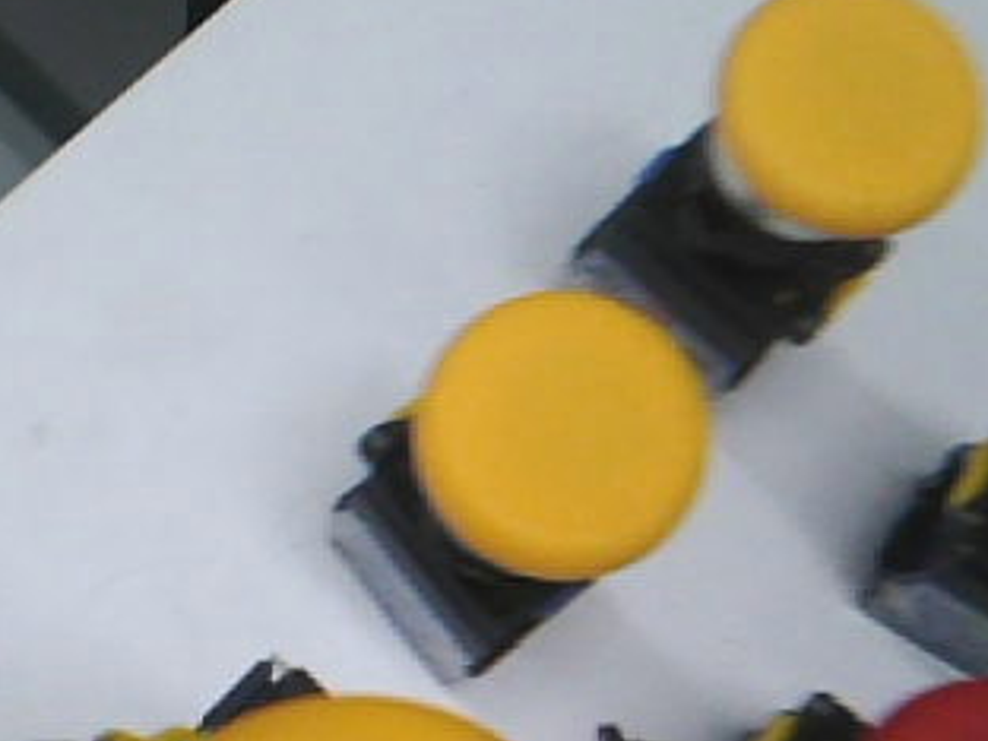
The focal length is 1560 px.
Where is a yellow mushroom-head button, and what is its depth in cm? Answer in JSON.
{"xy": [853, 90], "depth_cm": 21.5}
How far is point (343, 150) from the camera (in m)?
0.285
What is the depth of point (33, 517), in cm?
26.0
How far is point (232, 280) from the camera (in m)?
0.275
